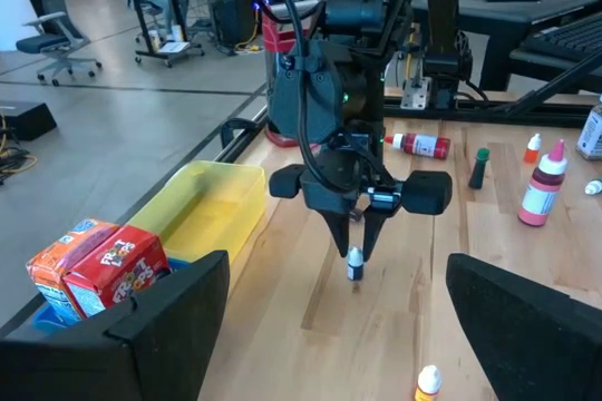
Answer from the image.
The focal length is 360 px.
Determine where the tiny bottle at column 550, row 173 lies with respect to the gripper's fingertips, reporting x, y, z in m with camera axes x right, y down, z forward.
[0.255, -0.054, 0.278]
